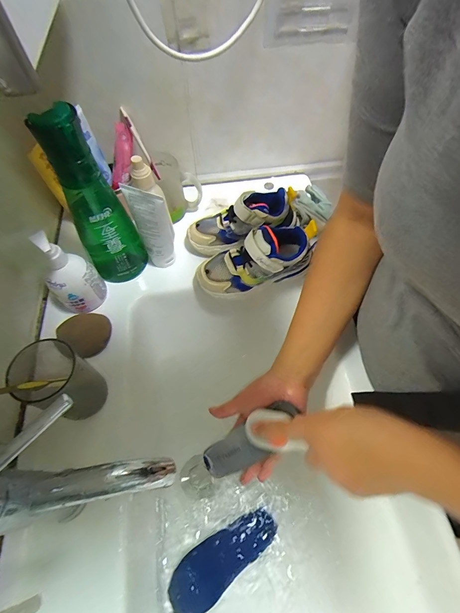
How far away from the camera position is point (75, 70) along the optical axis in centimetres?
37.9

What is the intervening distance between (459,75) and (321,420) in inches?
11.78

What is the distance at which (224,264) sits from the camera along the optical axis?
46.4 cm

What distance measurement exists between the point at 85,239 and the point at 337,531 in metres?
0.546

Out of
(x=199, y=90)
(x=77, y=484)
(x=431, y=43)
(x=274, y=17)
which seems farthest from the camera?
(x=199, y=90)

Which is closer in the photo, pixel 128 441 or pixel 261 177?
pixel 128 441

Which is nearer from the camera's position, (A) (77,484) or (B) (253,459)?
(A) (77,484)

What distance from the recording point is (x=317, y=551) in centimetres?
41.3

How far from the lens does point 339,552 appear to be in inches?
16.08

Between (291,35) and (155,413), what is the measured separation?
1.876ft

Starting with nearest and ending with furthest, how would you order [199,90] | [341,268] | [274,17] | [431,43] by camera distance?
[431,43]
[341,268]
[274,17]
[199,90]

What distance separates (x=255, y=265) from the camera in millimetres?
450

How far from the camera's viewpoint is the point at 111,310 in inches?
18.21

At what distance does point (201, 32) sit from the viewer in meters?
0.402

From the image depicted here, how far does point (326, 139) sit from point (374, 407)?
47.9 centimetres

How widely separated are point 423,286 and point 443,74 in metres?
0.108

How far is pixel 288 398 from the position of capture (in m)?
0.394

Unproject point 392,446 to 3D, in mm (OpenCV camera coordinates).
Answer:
(148, 128, 280)

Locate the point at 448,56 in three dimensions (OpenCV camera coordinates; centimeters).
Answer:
(10.5, -12.0, 14.8)

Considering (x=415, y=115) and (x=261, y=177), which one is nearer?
(x=415, y=115)

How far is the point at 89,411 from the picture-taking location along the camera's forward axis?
393 mm

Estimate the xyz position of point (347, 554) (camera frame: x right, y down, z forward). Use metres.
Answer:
(0.155, 0.328, 0.405)

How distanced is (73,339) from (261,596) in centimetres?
41.8
